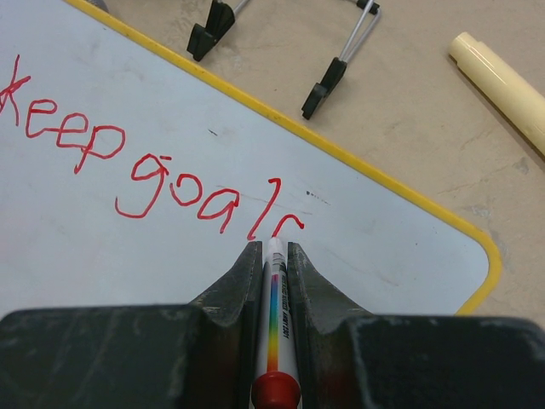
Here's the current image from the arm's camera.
Query: How far is the point at (106,147) from where the picture was taken, in cm? Format: JSON
Result: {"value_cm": 20.6}
Query: How far is the whiteboard located at (127,256) from where the picture was taken, in cm? Format: JSON
Result: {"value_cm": 22.9}
Query: How far is the white marker located at (274,298) from where the picture was taken, in cm? Format: JSON
Result: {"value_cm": 10.7}
